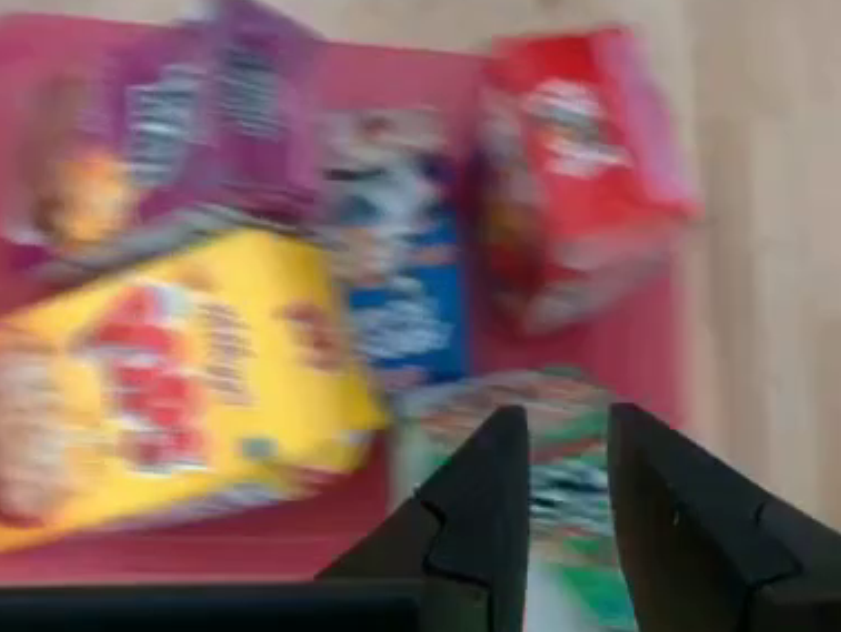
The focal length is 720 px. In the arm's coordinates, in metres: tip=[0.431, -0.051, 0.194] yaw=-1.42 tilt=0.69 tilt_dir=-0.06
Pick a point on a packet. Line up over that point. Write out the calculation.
Packet: at (172, 403)
Where the gripper would land: (445, 500)
Gap right in the picture ≈ -0.090 m
Gap up in the picture ≈ 0.023 m
Picture right, in the arm's axes = (cos(yaw), sin(yaw)) = (cos(-1.42), sin(-1.42)) = (0.150, -0.989)
Picture up, in the arm's axes = (-sin(yaw), cos(yaw)) = (0.989, 0.150)
Move = gap right × picture right + gap up × picture up = -0.090 × (0.150, -0.989) + 0.023 × (0.989, 0.150) = (0.009, 0.092) m
Target = tip + move = (0.431, -0.051) + (0.009, 0.092) = (0.440, 0.041) m
Length of the move = √(0.009² + 0.092²) = 0.092 m
Lined up to begin with (within 0.02 m)? 0.092 ≥ 0.02, so no
